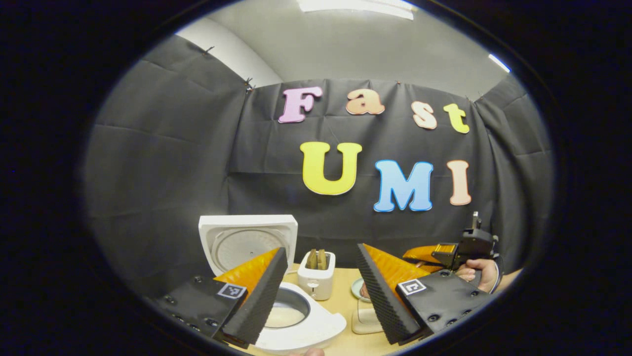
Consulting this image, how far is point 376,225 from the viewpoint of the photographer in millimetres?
778

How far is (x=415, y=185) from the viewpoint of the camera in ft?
2.44

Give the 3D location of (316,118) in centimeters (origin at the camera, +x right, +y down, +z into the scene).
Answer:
(-0.3, -45.6, 93.7)

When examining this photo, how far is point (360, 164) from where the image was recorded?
843mm

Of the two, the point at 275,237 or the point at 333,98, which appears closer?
the point at 275,237

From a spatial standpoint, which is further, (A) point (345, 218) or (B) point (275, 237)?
(A) point (345, 218)

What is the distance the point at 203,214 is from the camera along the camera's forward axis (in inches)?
28.53

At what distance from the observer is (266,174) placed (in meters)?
0.93

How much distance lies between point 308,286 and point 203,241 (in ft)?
1.31

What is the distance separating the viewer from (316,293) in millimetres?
445

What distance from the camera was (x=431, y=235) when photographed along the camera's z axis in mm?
677

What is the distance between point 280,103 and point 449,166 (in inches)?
47.98

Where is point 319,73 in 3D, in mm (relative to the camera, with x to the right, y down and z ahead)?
(49, -2039, 2057)

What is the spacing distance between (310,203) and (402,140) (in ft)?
2.23

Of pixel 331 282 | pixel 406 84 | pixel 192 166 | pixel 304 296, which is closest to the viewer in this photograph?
pixel 304 296

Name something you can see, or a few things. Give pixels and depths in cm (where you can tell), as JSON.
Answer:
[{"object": "wooden bench", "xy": [345, 306]}, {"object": "white rice cooker", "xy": [291, 321]}, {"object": "small white toaster", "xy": [316, 279], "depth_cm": 45.0}]

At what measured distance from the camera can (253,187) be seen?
92.6 cm

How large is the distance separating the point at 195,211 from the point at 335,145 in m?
0.92
